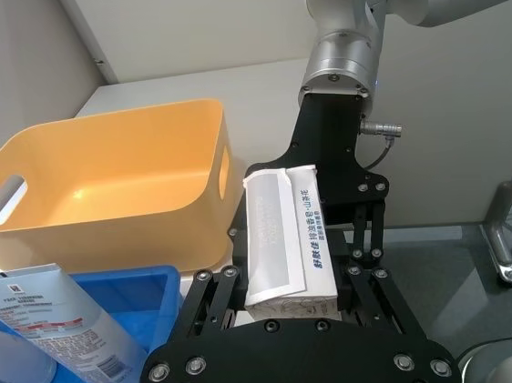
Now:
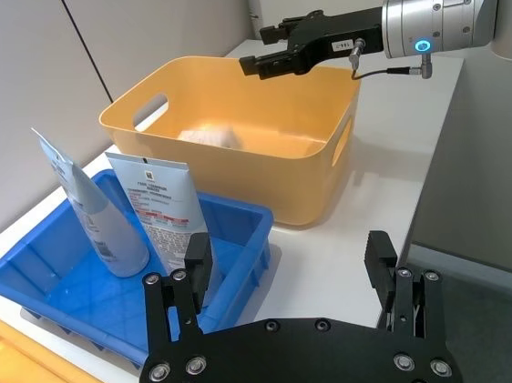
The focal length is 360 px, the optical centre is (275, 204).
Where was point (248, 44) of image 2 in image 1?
[102, 91]
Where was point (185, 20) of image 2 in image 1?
[18, 86]
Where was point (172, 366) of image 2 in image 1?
on the gripper
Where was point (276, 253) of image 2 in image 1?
hidden
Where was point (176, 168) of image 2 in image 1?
[45, 272]
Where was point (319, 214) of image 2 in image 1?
[225, 248]
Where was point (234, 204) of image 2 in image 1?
[133, 273]
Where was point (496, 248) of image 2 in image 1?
[394, 211]
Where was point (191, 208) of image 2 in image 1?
[80, 305]
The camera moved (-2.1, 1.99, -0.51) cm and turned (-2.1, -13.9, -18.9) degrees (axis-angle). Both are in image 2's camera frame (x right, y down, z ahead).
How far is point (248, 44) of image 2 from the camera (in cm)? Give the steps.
Same point in image 1: (102, 91)
Lens distortion: small
Corrected for the turn = (102, 91) rotated by (2.1, 13.9, 18.9) degrees = (241, 51)
Parallax in x = 241 - 248 = -7 px, too small to triangulate
Depth ≈ 89.7 cm
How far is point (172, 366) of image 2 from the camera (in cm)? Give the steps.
Same point in image 1: it moves with the camera, so can't triangulate
Depth ≈ 10.8 cm
